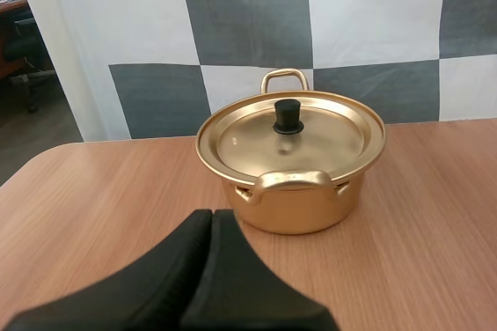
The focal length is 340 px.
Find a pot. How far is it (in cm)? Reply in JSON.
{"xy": [291, 154], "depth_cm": 28.0}
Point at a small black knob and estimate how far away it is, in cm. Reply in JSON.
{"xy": [287, 108], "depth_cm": 29.5}
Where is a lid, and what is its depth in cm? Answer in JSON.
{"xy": [304, 128], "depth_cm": 31.5}
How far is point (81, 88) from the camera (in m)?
0.55
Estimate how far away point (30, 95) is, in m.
2.87
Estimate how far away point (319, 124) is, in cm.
32.3
